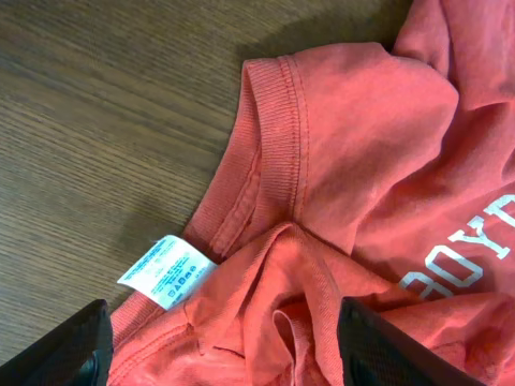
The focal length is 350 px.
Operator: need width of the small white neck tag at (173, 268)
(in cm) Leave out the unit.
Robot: 3.3
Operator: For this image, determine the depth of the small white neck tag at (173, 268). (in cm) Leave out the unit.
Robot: 16.8
